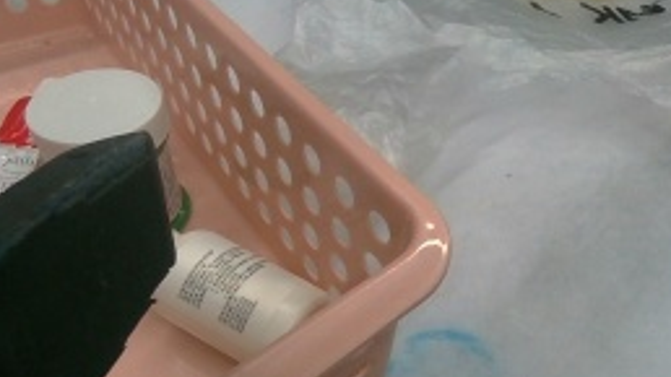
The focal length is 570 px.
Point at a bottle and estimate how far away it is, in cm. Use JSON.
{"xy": [232, 297], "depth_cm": 16.4}
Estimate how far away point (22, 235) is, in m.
0.056
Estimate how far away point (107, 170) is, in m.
0.071
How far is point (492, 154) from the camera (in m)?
0.266
